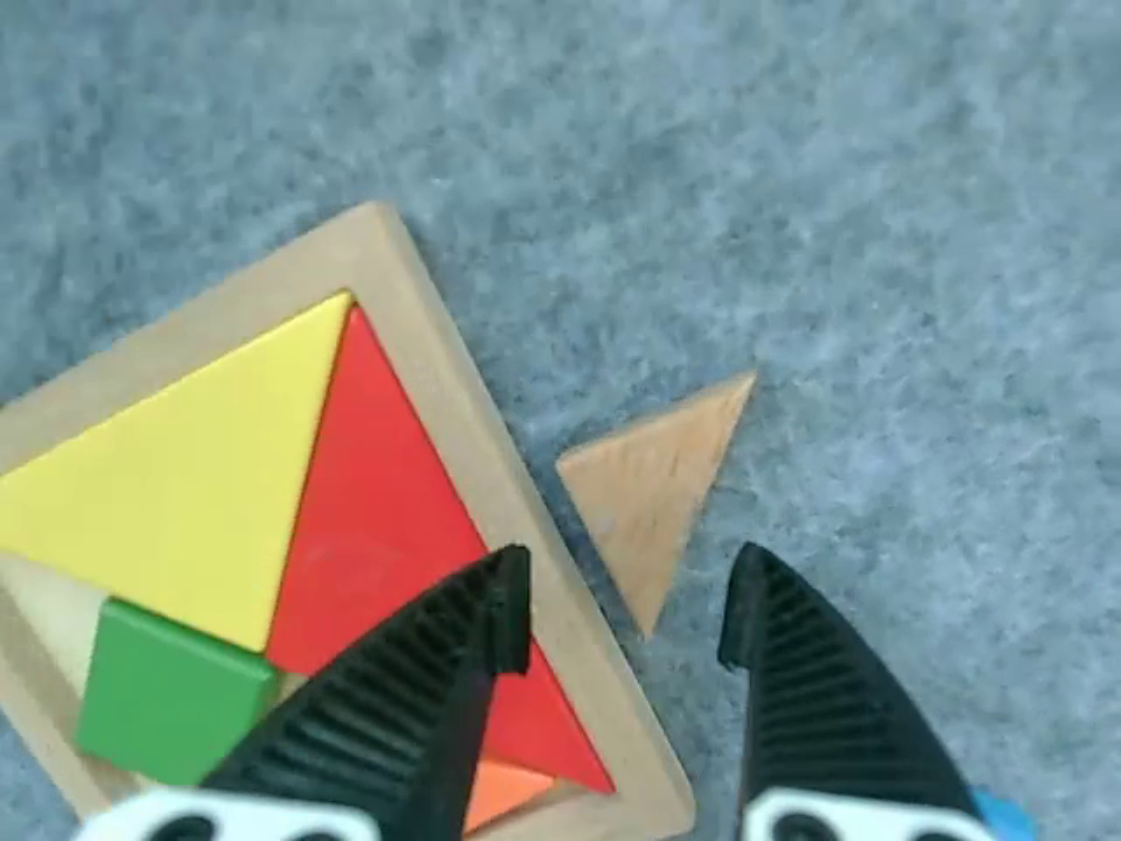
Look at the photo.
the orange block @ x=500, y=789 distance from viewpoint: 148 millimeters
